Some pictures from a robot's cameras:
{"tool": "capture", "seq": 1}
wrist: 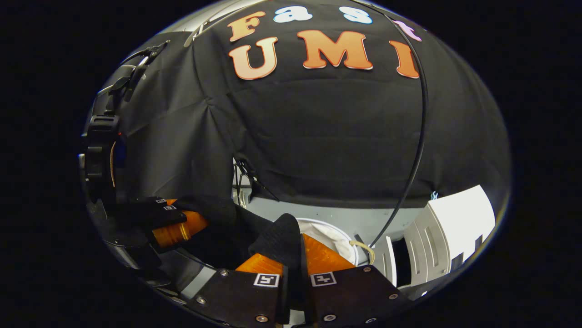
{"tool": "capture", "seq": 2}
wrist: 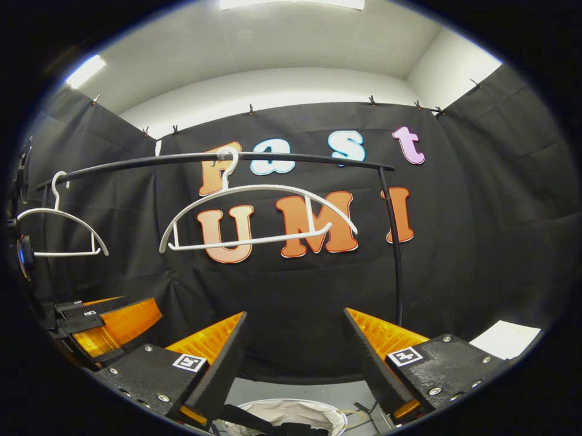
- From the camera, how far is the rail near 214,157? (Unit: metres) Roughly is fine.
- 0.33 m
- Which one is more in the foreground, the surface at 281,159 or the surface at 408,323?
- The surface at 281,159
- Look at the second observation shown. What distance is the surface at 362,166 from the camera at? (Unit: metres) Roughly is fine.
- 0.47 m
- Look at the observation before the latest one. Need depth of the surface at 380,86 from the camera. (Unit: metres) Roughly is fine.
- 0.57 m
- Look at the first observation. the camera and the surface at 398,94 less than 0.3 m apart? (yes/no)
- No
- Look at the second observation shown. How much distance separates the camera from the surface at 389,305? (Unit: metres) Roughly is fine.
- 0.85 m
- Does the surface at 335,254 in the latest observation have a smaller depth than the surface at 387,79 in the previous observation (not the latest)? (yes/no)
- No
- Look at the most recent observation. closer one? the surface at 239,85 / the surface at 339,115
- The surface at 339,115
